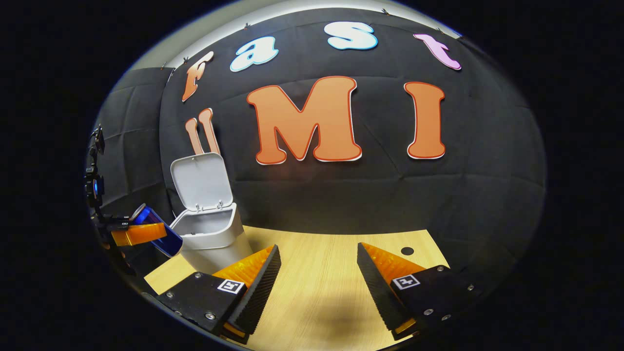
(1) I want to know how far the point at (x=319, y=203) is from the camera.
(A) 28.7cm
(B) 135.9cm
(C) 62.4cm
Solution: (C) 62.4cm
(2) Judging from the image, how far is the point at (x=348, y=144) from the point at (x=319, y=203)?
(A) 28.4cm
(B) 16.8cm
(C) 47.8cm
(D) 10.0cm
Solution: (A) 28.4cm
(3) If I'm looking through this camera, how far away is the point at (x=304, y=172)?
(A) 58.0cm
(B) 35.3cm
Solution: (A) 58.0cm
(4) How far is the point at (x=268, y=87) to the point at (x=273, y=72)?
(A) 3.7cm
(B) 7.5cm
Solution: (B) 7.5cm
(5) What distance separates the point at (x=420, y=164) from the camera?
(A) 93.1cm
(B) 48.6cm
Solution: (B) 48.6cm
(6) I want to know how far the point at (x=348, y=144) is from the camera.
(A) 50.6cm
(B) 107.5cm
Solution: (A) 50.6cm
